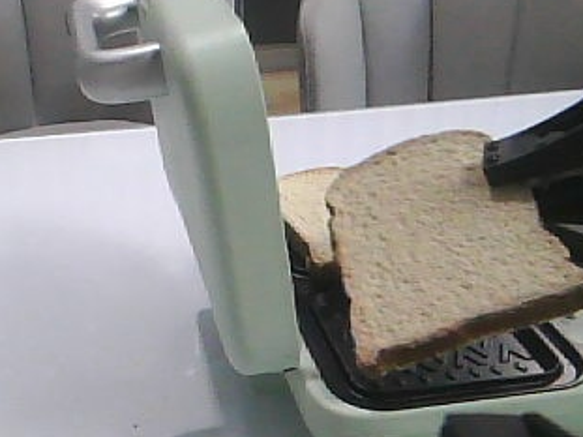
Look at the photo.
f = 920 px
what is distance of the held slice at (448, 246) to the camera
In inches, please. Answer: ~17.6 in
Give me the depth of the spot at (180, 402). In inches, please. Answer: ~20.9 in
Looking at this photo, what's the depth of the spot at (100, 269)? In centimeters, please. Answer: ~67.2 cm
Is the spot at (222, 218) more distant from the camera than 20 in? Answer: no
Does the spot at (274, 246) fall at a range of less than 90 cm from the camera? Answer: yes
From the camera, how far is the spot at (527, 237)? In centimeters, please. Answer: ~43.5 cm
